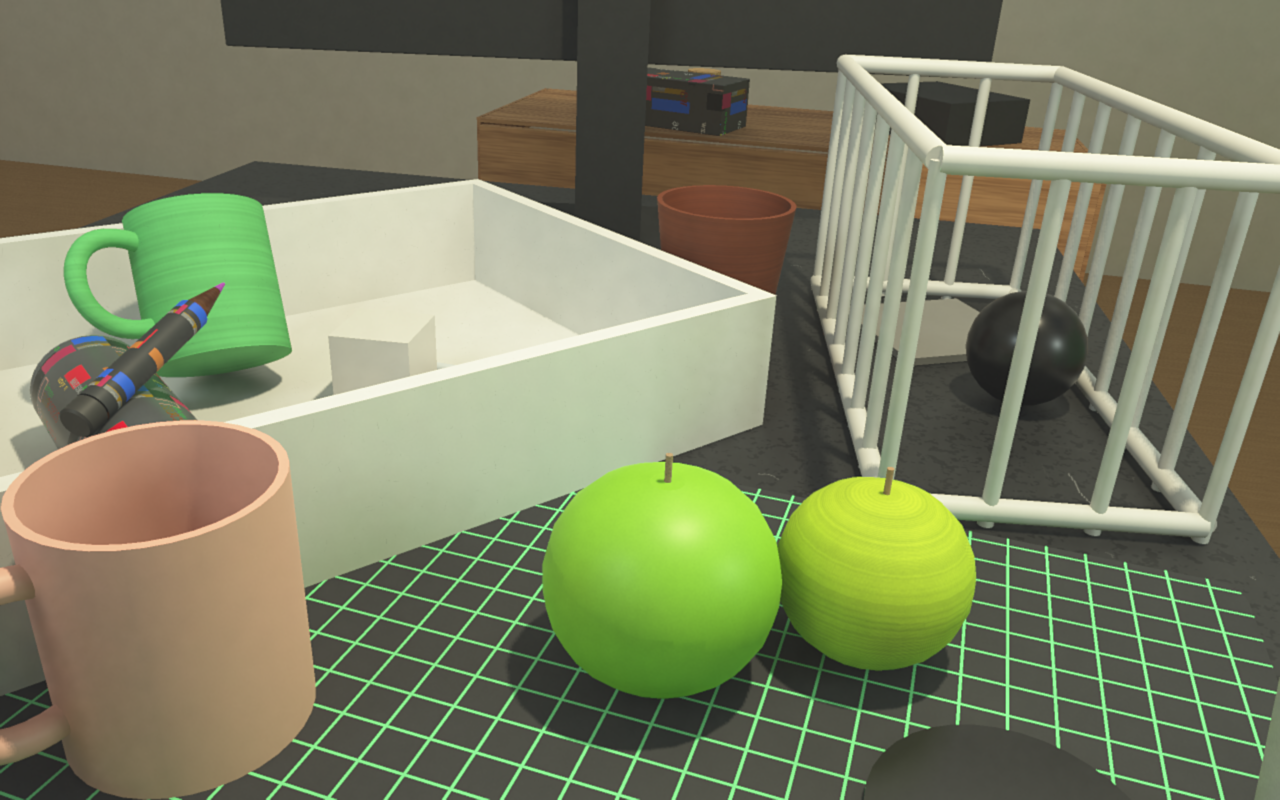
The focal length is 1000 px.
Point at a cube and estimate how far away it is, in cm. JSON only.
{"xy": [381, 348], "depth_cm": 51.1}
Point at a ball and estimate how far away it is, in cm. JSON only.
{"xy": [1049, 354], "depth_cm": 55.3}
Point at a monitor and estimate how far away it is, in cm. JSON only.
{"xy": [624, 55], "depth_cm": 78.0}
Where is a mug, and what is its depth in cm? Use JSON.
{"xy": [186, 266], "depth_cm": 51.3}
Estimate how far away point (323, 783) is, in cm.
31.2
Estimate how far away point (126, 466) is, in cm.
33.1
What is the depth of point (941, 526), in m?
0.350
